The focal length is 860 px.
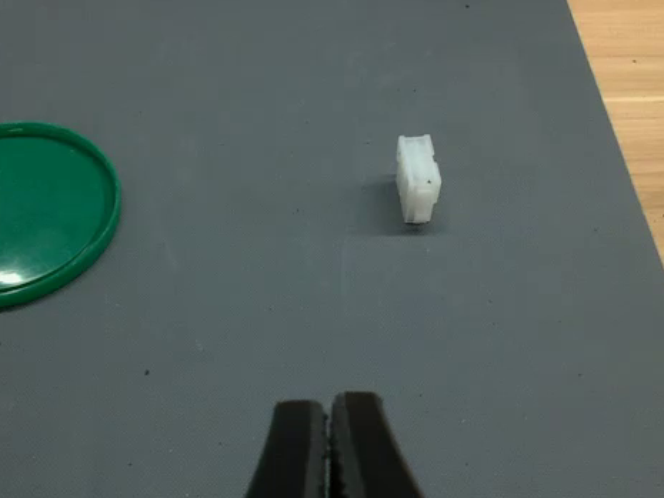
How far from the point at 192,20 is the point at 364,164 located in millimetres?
118

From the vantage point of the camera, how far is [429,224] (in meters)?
0.333

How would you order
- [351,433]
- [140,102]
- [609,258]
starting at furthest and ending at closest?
[140,102]
[609,258]
[351,433]

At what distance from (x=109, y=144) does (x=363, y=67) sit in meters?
0.117

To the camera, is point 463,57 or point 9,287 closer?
point 9,287

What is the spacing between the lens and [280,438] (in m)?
0.149

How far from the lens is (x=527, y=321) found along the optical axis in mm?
308

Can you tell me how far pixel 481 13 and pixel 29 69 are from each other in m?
0.209

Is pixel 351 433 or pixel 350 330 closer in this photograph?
pixel 351 433

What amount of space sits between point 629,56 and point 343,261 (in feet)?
0.568

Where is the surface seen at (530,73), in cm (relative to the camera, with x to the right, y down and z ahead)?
(8.7, -7.7, 38.6)

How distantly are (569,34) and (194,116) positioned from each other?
175 mm

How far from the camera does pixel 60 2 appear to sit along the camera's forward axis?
0.406m

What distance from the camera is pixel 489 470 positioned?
275 millimetres

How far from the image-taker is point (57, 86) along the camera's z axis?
1.218 ft

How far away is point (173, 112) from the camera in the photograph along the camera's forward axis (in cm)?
36.5

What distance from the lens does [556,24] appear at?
0.406m

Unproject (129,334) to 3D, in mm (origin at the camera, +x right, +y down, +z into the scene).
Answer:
(-70, 30, 299)

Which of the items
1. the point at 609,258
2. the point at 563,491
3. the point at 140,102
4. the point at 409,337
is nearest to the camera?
the point at 563,491

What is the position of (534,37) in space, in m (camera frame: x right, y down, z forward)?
(0.092, -0.096, 0.400)

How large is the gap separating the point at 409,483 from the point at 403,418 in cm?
14.1

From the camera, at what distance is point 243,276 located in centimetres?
31.6

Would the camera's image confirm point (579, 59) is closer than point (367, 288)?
No
